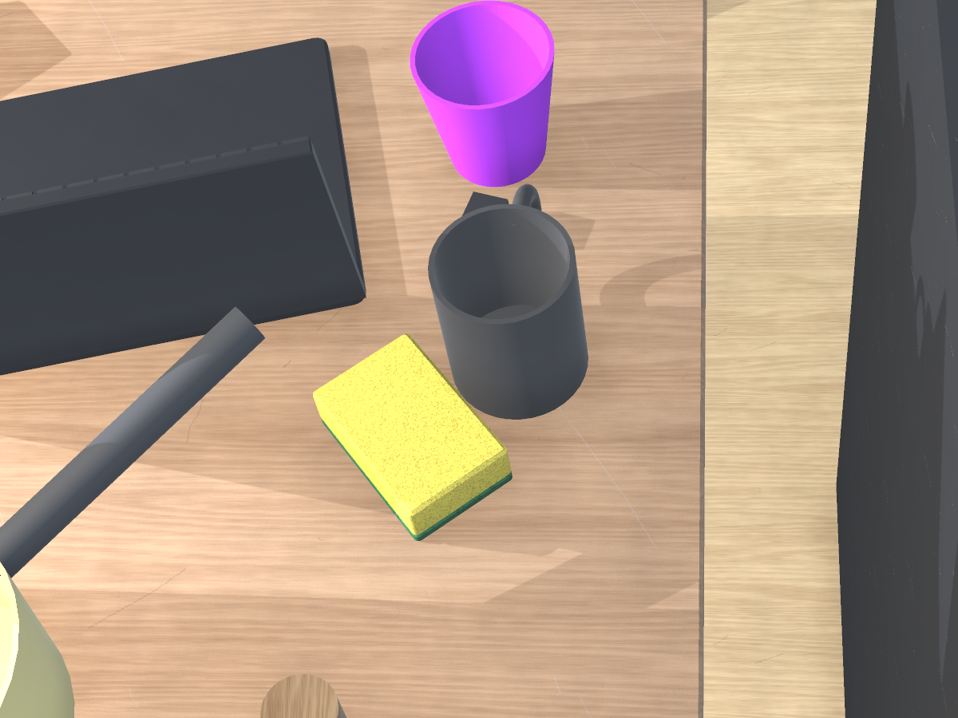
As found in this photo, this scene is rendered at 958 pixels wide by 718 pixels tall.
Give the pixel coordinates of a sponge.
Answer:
(413, 436)

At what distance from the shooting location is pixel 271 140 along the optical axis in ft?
3.689

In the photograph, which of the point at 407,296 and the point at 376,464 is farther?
the point at 407,296

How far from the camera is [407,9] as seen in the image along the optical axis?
1188 mm

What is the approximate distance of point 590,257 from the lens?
3.486 feet

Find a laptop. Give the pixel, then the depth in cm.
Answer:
[177, 218], 91.9 cm

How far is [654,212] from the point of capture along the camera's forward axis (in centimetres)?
107.5

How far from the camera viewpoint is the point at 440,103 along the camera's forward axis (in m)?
1.029

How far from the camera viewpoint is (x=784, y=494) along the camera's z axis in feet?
6.448

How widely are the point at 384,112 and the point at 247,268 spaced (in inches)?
7.72

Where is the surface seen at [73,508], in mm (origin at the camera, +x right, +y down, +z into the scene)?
(-197, 73, 900)

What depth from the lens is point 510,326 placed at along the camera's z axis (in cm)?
93.4

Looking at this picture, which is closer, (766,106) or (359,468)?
(359,468)

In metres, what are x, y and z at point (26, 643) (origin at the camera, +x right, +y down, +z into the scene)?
(-0.214, 0.135, 0.876)

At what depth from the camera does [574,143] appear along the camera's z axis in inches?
43.70

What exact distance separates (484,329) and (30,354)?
278 mm

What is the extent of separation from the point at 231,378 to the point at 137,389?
0.054 m

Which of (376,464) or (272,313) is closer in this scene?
(376,464)

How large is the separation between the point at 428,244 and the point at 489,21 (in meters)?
0.134
